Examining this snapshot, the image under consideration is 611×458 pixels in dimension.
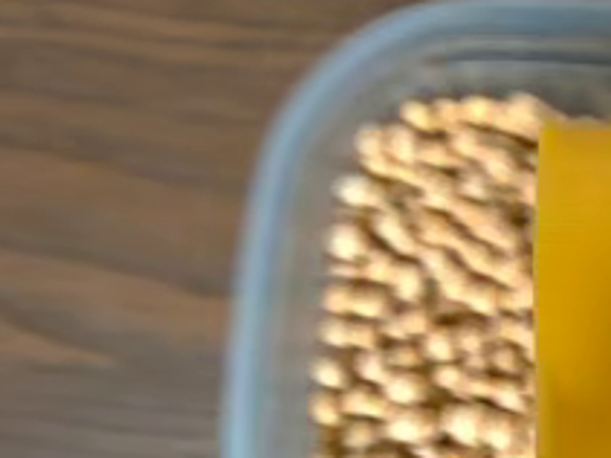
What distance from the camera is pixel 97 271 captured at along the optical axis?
252 millimetres

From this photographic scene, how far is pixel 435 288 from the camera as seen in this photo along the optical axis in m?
0.177

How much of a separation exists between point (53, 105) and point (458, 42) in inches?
5.14

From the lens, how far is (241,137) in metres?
0.246

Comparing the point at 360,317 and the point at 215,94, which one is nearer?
the point at 360,317

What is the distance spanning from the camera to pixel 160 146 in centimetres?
25.1

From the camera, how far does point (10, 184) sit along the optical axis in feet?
0.854

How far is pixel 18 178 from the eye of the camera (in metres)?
0.260

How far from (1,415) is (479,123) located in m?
0.147

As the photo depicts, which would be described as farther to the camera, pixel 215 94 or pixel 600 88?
pixel 215 94

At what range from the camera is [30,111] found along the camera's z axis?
0.261 m

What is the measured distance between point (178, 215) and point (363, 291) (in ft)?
0.269

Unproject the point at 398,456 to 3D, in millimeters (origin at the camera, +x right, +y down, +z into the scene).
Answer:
(17, 42, 174)

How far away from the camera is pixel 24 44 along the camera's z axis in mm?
264

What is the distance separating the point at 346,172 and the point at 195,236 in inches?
3.14

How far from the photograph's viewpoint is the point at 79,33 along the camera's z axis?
0.261 m

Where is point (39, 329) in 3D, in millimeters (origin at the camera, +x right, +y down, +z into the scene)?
(-64, 26, 254)

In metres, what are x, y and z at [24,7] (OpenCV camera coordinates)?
(-0.068, -0.055, 0.265)

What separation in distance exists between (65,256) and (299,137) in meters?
0.108

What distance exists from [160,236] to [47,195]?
1.21 inches

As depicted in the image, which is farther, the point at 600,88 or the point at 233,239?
the point at 233,239
